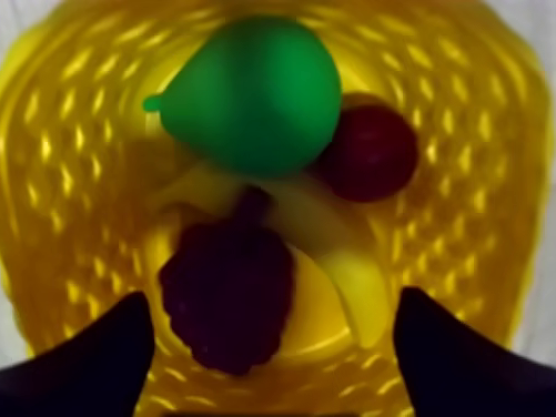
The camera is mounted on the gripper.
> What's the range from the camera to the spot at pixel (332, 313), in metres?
Its depth is about 0.250 metres.
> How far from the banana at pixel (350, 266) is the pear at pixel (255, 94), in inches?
Around 3.9 inches, point to point.
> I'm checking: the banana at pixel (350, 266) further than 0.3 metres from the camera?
no
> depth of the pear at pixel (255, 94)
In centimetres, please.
I'd say 15.3 centimetres.
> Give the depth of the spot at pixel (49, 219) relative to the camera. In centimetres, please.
Depth: 14.2 centimetres.
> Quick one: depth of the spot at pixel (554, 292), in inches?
The spot at pixel (554, 292) sits about 10.3 inches away.
